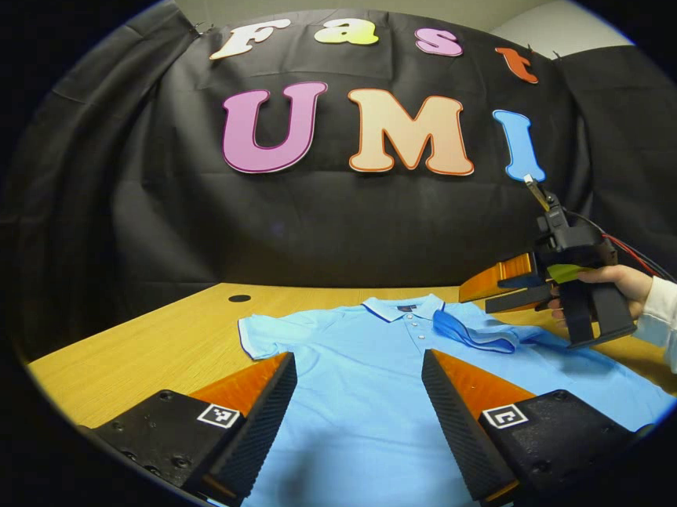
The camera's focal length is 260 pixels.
### Which lies at a shorter distance from the camera: the wooden table at (167, 348) or the light blue polo shirt at (363, 402)?
light blue polo shirt

### depth of the spot at pixel (438, 208)
I need it in inches. Just the number.
23.3

### distance from camera to the spot at pixel (183, 392), in inches? Just the number.
7.2

### How much further from the camera does the spot at pixel (230, 271) appear to be than the spot at pixel (202, 314), in inches? Just the number.
9.3

### Quick sanity check: the spot at pixel (369, 382) more than 4.1 inches out from the camera? Write 1 for yes and 0 for no.
1

